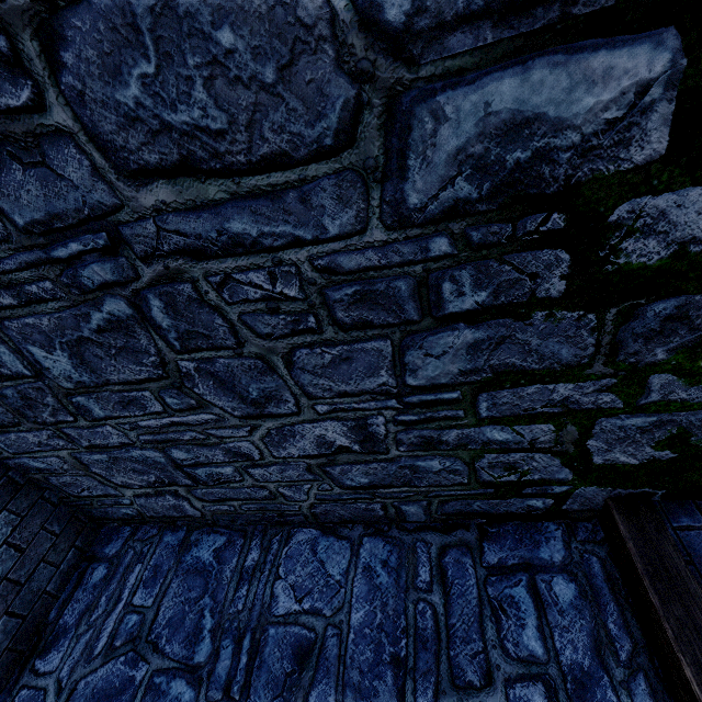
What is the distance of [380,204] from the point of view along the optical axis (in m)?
1.24

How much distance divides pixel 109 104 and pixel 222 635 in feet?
10.7

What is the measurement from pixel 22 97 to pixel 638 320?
2.36 meters

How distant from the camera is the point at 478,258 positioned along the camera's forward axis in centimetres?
133

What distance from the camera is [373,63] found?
0.99 meters

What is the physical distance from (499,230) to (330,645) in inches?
109

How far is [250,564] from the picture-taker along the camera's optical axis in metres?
2.94

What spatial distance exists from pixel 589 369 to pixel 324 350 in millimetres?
1242

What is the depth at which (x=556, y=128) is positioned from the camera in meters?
1.04

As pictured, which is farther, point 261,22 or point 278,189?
point 278,189

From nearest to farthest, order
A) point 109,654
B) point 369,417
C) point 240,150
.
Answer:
point 240,150 < point 369,417 < point 109,654

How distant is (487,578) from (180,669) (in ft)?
7.45

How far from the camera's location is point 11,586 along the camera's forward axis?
9.25ft

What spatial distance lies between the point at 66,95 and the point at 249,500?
270cm

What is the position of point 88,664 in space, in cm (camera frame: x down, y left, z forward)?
(239, 200, 268)

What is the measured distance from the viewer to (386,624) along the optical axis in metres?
2.39

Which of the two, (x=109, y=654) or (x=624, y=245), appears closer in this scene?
(x=624, y=245)

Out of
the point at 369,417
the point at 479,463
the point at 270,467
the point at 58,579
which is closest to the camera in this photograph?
the point at 369,417

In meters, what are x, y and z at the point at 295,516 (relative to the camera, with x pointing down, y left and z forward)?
(1.40, 0.47, 2.98)

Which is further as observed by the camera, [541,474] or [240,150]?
[541,474]

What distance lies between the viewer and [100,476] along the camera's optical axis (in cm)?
287

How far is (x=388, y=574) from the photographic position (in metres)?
2.62

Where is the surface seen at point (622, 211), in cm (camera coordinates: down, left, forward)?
(-47, -91, 117)
